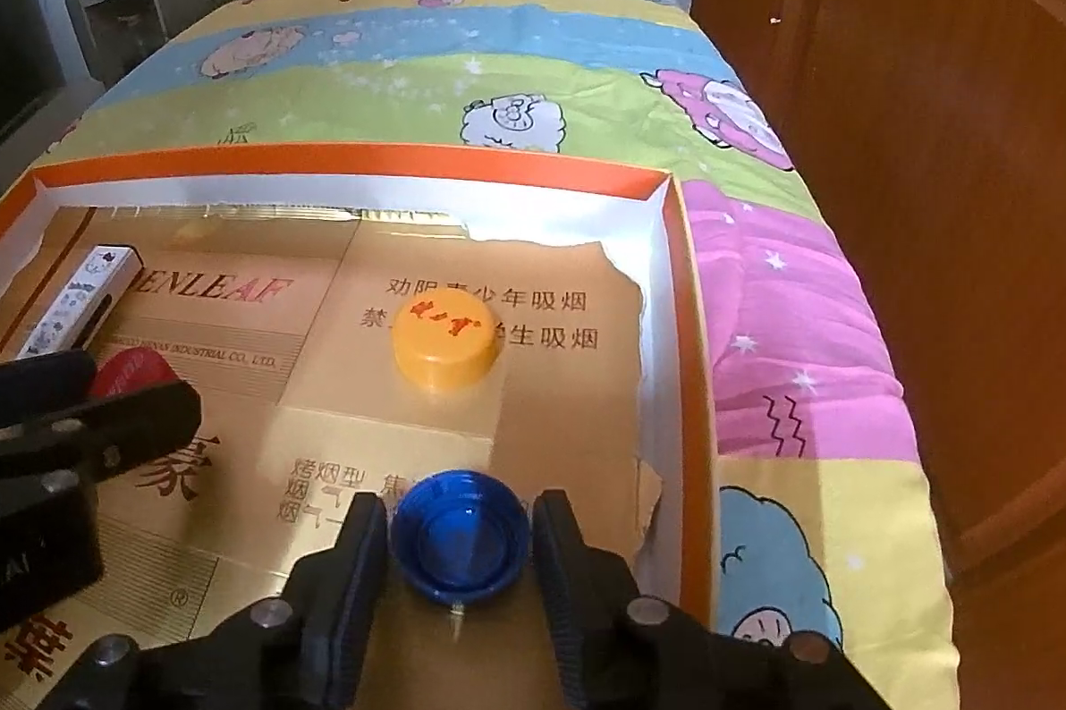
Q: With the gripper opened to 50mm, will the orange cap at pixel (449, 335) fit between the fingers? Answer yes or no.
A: Yes.
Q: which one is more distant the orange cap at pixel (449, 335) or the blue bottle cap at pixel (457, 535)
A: The orange cap.
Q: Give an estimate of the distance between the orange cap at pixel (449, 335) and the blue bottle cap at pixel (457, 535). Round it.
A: 6cm.
